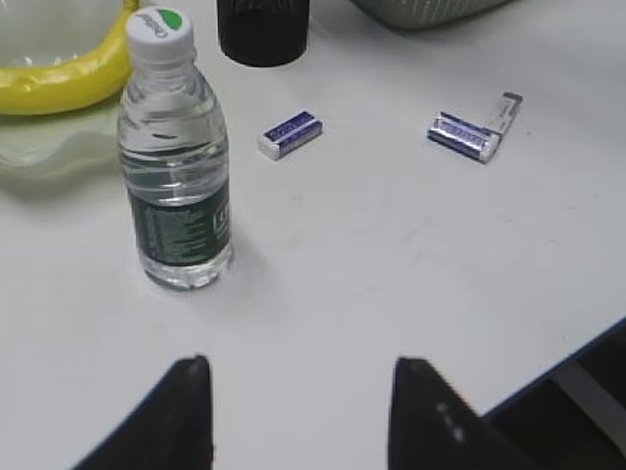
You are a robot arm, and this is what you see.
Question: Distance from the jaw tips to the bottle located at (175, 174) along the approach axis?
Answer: Still 25.0 centimeters.

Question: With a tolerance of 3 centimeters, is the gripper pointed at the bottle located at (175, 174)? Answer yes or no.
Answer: no

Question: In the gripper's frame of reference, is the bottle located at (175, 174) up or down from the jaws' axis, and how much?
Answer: Move 3.4 centimeters down.

